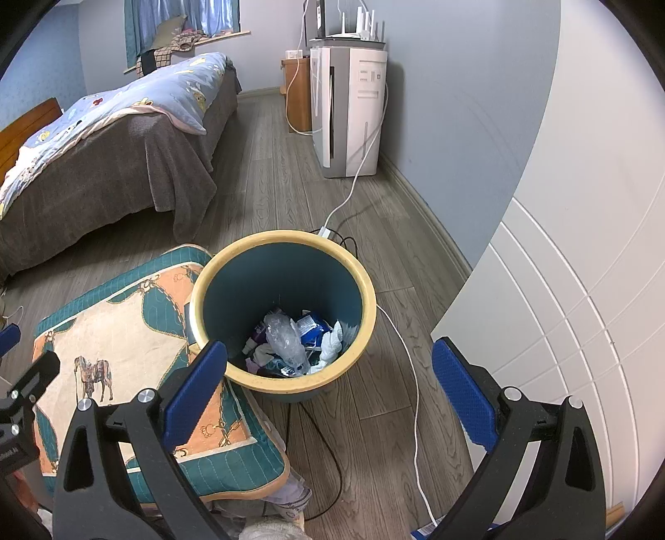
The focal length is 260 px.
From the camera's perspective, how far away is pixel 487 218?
52.7 cm

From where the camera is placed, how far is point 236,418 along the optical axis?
0.267m

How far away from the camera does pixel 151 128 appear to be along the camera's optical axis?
1.710 feet

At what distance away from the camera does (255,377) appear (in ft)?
0.862

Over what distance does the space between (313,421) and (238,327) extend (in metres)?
0.246

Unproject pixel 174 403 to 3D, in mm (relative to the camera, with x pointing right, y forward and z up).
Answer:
(-48, 61, -41)

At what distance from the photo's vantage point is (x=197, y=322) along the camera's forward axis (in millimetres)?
296

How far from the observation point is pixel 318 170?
109.2 cm

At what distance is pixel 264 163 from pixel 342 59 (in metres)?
0.653

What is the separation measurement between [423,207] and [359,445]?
739 millimetres

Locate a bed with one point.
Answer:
[104, 137]

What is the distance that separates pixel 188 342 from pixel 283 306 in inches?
10.00

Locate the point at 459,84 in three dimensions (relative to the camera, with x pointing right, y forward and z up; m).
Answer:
(0.336, 0.460, 0.483)

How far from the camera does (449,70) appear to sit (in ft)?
1.542

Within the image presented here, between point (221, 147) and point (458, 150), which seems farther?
point (221, 147)

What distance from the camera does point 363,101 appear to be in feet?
2.611

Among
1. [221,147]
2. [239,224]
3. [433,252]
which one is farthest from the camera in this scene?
[221,147]

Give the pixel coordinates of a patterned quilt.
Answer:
[124, 99]

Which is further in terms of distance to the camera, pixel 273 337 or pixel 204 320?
pixel 273 337
